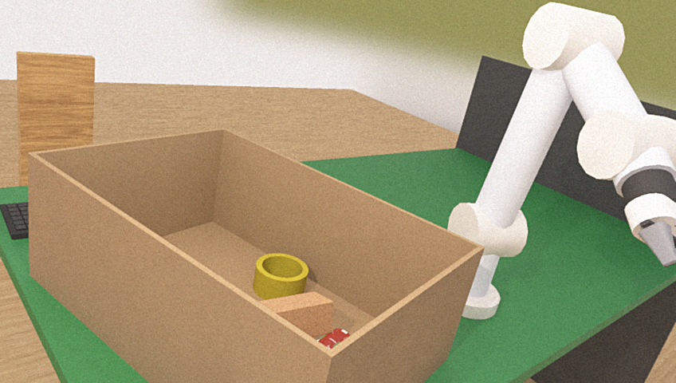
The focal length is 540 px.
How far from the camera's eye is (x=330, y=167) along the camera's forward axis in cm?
171.0

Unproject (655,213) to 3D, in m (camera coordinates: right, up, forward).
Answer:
(0.403, -0.028, 0.682)

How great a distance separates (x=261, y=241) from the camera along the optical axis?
3.698 feet

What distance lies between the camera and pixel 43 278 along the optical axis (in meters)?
0.88

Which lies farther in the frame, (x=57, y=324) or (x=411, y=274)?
(x=411, y=274)

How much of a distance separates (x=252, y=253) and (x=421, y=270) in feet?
1.24

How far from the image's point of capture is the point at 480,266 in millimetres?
1037

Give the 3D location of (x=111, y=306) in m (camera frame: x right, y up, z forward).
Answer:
(-0.322, -0.163, 0.763)

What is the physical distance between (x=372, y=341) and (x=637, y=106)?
1.756 ft

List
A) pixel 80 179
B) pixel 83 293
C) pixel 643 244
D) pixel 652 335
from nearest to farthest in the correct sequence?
pixel 83 293
pixel 80 179
pixel 643 244
pixel 652 335

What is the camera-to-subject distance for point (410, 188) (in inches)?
66.10

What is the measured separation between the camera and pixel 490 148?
2149 millimetres

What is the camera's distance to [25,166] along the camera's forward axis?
6.925ft

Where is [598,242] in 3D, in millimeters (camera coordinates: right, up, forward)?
(760, -150, 1570)

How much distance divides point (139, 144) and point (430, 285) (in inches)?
23.26

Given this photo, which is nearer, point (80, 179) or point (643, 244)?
point (80, 179)

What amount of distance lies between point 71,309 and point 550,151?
167.4 centimetres

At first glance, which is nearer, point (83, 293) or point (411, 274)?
point (83, 293)

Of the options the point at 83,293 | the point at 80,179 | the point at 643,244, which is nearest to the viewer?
the point at 83,293

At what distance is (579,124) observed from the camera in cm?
187.7

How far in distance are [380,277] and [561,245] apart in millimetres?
766

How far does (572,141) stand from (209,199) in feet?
4.41

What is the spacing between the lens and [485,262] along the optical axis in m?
1.03
